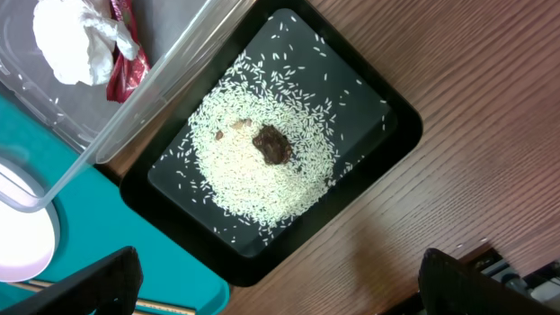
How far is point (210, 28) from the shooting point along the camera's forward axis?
27.8cm

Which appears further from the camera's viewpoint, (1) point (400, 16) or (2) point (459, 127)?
(2) point (459, 127)

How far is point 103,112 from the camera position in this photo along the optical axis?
319 mm

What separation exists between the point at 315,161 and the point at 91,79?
235 millimetres

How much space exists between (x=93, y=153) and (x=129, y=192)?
0.094 m

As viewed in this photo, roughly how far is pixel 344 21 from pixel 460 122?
155mm

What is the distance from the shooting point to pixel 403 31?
0.888 ft

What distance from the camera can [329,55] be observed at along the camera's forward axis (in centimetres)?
28.1

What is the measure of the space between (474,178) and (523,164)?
4.9 centimetres

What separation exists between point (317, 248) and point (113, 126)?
0.855ft

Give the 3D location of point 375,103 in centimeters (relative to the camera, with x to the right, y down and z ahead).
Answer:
(9.6, -5.5, 29.3)

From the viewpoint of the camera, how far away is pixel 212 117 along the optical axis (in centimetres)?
31.1

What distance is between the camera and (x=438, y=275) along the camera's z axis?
84 millimetres

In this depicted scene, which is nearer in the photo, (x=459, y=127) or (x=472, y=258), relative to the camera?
(x=459, y=127)

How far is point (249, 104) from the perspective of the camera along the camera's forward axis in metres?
0.303

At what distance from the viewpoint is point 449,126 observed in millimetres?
296

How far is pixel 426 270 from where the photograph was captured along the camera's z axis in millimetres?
92

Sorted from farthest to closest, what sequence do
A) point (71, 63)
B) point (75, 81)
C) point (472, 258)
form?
point (472, 258) → point (75, 81) → point (71, 63)

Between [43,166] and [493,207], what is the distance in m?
0.527

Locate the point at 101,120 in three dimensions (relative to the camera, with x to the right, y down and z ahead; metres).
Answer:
(-0.199, -0.042, 0.322)

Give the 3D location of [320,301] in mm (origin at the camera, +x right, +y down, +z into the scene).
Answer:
(54, 192, 388)

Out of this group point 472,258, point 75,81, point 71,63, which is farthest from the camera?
point 472,258

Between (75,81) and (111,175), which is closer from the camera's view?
(75,81)
